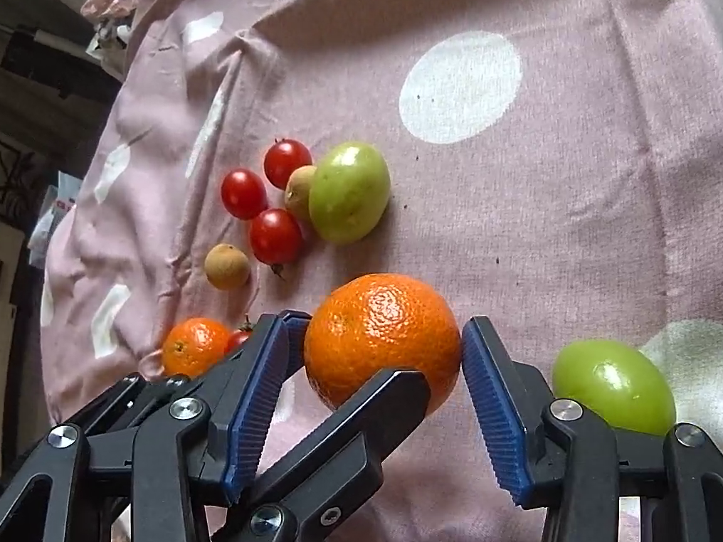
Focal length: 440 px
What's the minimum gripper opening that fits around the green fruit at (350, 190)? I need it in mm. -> 35
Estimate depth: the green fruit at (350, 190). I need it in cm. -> 18.4
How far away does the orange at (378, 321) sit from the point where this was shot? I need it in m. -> 0.109
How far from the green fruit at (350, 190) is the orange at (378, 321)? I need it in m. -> 0.085
